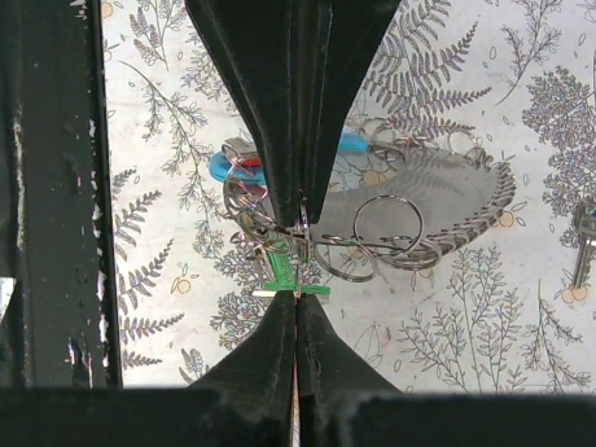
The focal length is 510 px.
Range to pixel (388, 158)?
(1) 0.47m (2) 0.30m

2

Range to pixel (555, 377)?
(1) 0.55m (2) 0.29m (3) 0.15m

2

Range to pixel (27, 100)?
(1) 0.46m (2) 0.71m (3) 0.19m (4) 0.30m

4

